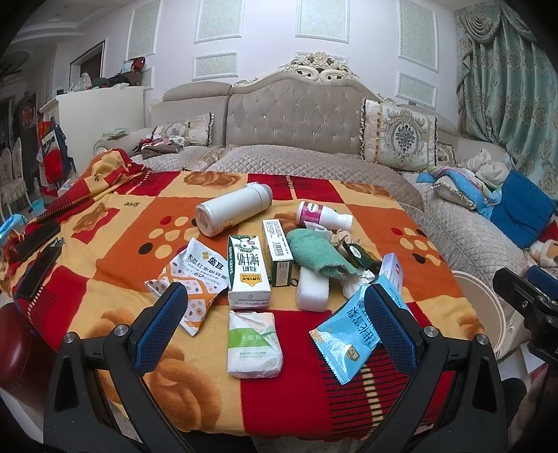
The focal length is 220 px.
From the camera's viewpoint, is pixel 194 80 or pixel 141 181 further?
pixel 194 80

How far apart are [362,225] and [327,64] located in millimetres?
1717

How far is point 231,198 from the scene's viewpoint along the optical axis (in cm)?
39.6

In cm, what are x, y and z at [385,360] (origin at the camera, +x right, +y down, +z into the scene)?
(12.8, 15.5, 19.2)

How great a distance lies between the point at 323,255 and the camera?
0.270m

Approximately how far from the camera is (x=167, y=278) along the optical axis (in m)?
0.228

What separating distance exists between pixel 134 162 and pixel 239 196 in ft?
1.963

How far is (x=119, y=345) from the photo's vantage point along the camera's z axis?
0.053 metres

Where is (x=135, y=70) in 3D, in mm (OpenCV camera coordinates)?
(-1457, -1631, 1406)

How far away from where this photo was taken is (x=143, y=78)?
5.212 feet

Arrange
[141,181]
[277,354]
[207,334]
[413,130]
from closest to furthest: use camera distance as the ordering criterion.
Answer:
[277,354]
[207,334]
[141,181]
[413,130]

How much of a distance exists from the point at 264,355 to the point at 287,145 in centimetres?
164.0

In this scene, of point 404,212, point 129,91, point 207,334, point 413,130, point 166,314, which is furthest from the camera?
point 129,91

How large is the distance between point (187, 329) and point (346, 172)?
3.890 feet

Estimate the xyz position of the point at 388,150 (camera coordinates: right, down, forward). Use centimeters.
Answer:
(84.4, -58.5, 138.6)

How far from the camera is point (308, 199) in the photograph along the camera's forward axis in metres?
0.540

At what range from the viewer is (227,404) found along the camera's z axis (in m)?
0.152

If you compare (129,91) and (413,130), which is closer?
(413,130)

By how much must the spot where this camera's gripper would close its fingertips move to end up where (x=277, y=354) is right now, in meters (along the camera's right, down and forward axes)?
(0.001, 0.090, 0.055)

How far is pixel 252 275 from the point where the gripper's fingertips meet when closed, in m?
0.135

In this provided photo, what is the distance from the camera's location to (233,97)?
1.584 metres

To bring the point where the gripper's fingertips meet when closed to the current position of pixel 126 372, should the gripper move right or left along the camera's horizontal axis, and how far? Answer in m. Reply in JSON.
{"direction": "left", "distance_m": 0.046}

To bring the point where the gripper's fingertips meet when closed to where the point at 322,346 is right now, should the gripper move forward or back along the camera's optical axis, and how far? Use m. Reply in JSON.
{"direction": "forward", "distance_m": 0.073}

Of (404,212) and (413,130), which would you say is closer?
(404,212)

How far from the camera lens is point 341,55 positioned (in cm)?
139.5

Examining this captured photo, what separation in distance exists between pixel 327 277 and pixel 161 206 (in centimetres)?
42.7

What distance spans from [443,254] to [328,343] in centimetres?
109.3
